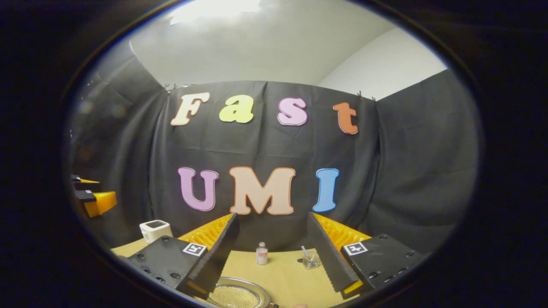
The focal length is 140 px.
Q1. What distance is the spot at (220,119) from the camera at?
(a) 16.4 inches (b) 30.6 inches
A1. b

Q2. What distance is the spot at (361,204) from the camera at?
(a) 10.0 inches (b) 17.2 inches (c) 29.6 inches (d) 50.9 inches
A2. c

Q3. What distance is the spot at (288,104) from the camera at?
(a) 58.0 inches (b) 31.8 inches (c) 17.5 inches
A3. b

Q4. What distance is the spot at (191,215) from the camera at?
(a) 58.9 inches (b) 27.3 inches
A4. b

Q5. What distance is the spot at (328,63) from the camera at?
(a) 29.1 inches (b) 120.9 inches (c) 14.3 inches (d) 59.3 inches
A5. d

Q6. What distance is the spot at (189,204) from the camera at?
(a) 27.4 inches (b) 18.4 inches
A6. a

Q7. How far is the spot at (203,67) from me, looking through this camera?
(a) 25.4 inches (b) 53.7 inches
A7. b

